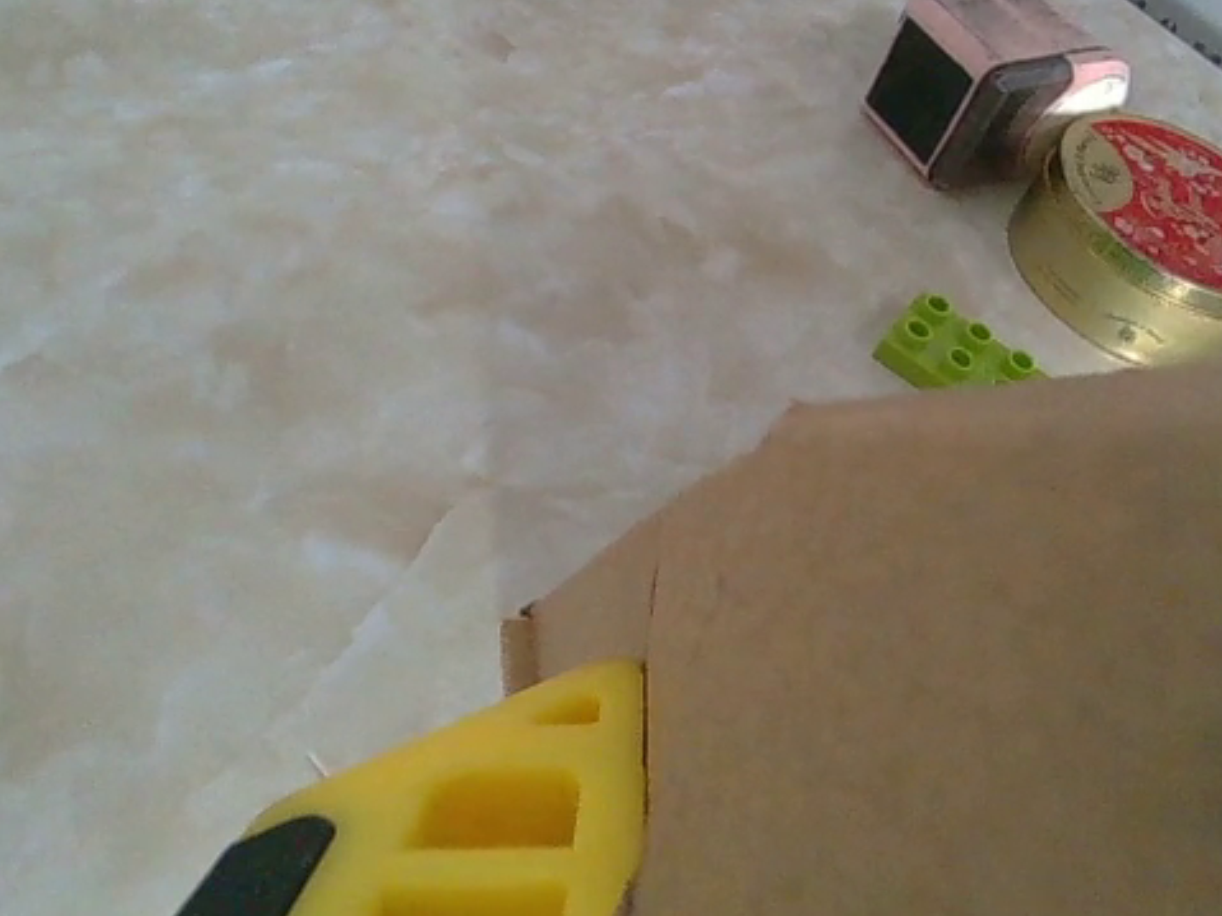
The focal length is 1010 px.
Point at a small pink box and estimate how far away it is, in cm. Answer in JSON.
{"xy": [986, 72], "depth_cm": 35.8}
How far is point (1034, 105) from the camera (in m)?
0.37
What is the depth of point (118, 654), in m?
0.22
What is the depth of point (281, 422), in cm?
26.2
